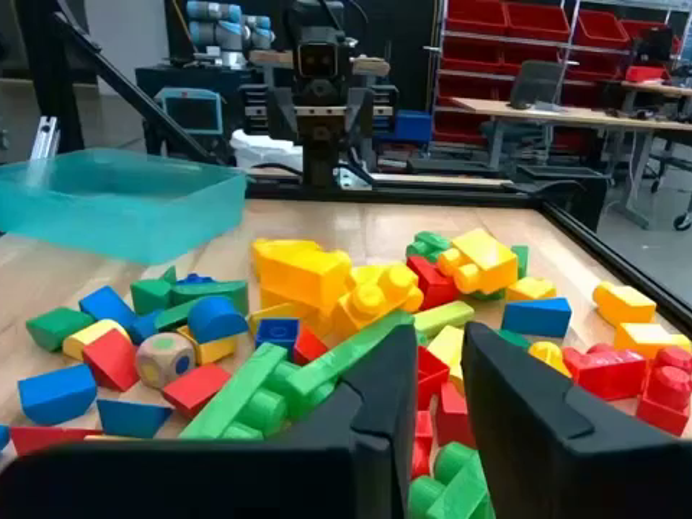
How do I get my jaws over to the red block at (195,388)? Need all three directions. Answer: left 0.147 m, down 0.135 m and forward 0.168 m
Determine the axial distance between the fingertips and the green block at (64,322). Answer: 0.229 m
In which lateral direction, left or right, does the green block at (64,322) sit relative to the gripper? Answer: left
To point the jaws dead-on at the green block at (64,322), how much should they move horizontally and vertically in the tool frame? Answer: left 0.274 m and down 0.117 m
